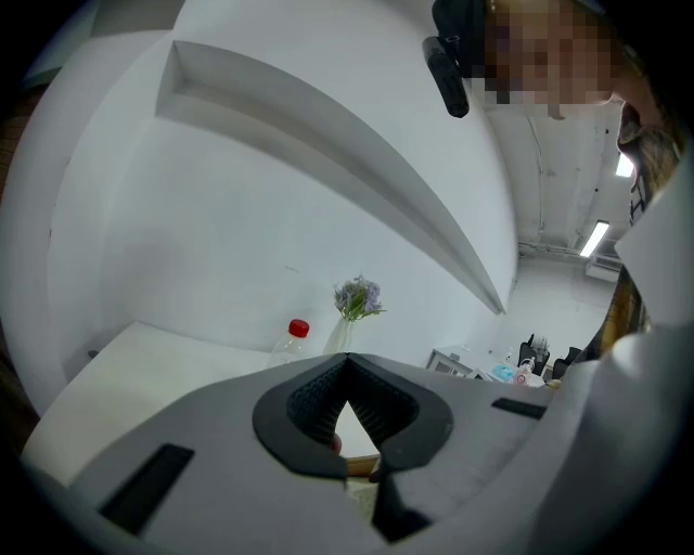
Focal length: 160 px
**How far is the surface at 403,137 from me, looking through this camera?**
Roughly 40.7cm.

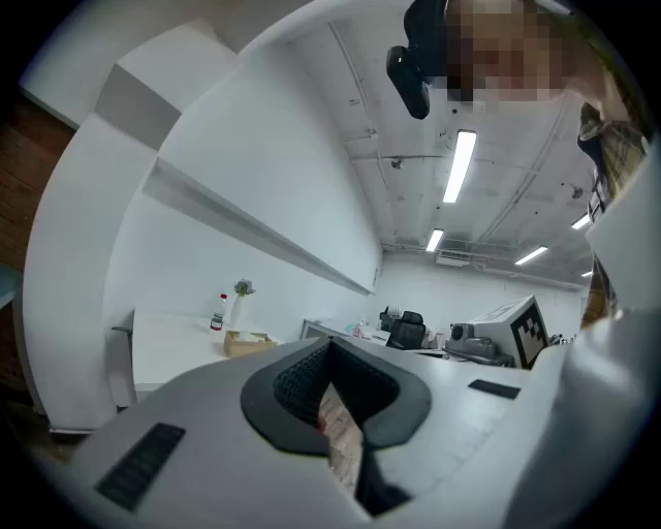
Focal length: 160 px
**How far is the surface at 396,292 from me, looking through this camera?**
Roughly 477.0cm.

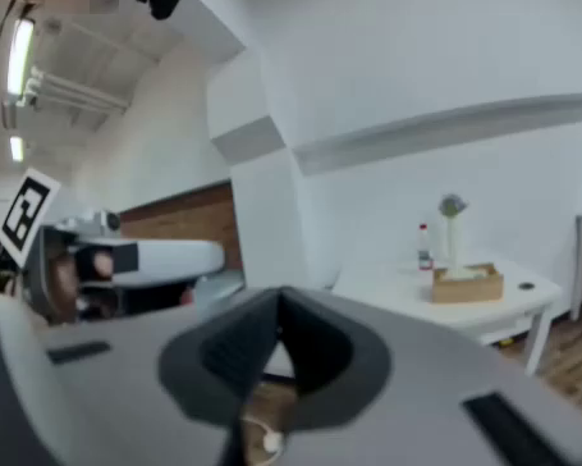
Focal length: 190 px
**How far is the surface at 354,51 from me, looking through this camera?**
Roughly 74.5cm.

